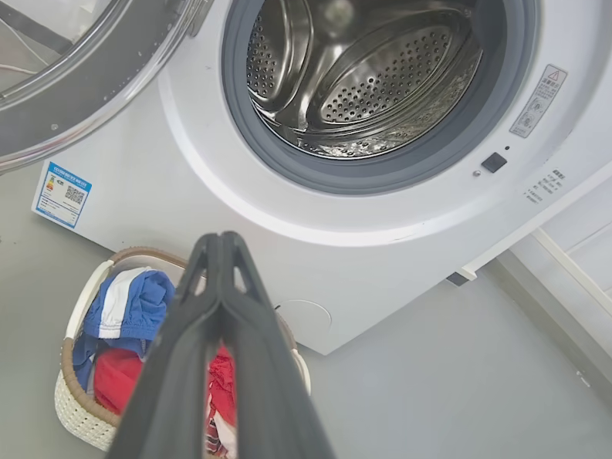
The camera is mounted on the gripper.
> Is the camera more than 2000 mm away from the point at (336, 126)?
No.
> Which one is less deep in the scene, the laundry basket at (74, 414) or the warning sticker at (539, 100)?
The laundry basket.
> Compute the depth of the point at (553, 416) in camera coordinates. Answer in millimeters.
1251 mm.
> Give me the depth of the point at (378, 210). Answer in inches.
22.5 in.
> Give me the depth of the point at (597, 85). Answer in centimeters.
45.0 cm.
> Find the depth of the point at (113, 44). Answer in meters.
0.270 m.
